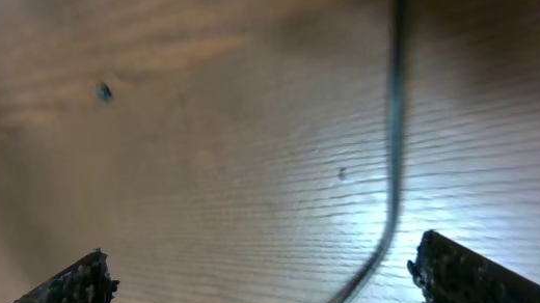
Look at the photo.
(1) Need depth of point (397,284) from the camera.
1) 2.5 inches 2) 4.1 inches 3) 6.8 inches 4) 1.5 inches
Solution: 3
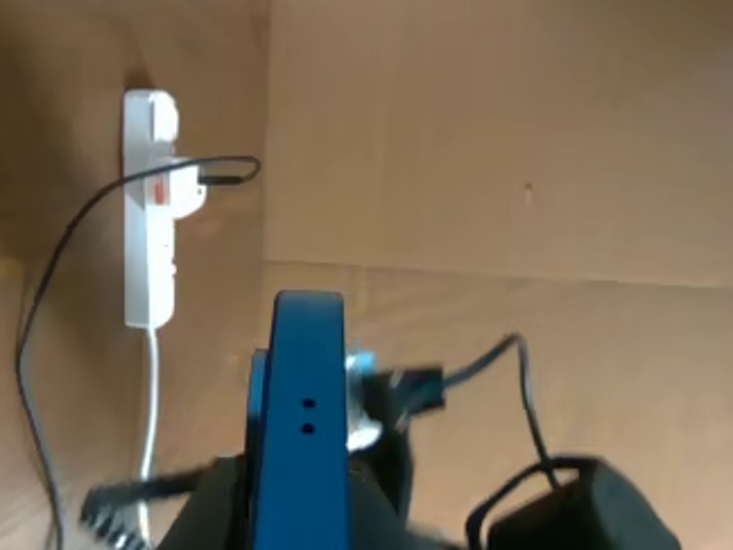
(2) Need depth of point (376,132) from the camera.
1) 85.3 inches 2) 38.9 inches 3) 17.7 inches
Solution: 2
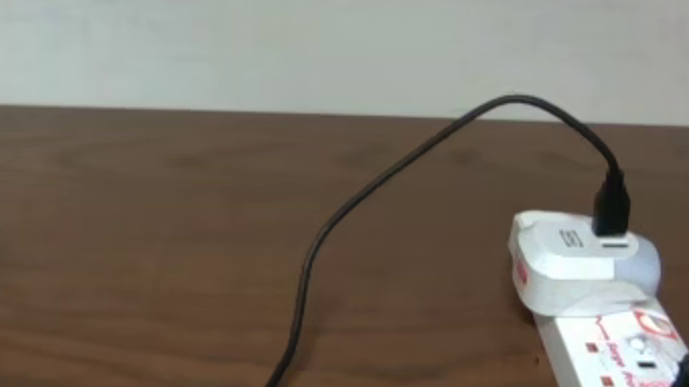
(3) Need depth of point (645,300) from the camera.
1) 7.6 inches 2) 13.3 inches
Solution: 2
